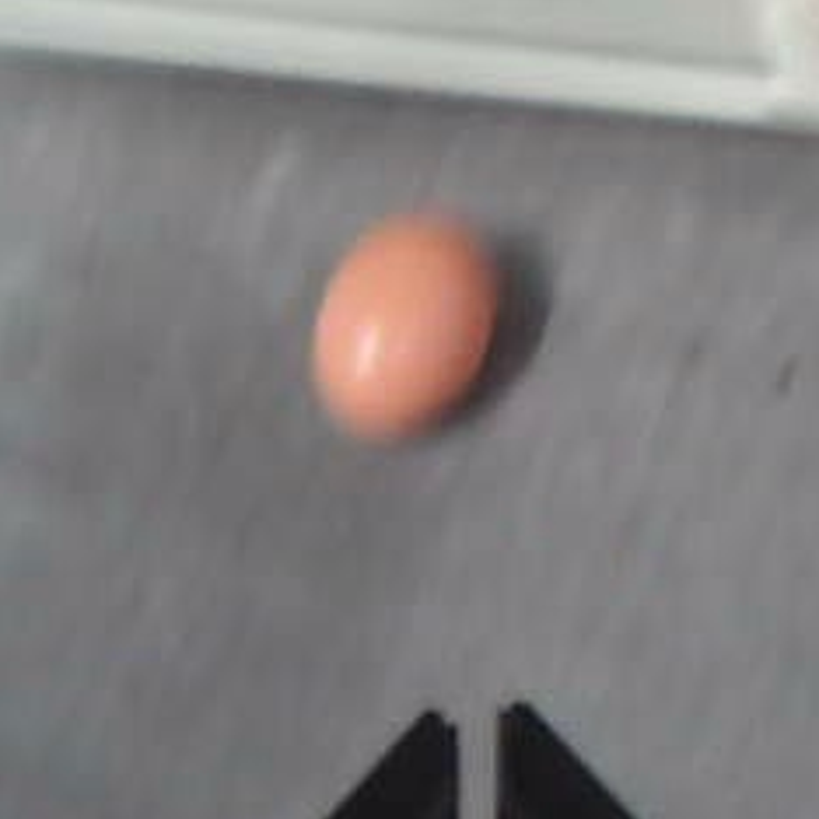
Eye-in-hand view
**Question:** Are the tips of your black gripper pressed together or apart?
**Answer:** The tips of my gripper are slightly apart, with a narrow gap between them.

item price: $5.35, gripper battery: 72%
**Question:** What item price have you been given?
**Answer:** The item price is $5.35.

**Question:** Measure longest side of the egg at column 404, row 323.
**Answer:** about 60 mm

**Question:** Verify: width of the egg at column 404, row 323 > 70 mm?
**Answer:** no

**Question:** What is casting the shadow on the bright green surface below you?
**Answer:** The surface is grey rather than bright green, and the shadow is cast by an orange-brown, egg-shaped object.

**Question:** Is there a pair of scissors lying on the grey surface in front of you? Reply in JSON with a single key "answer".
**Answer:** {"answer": "no"}

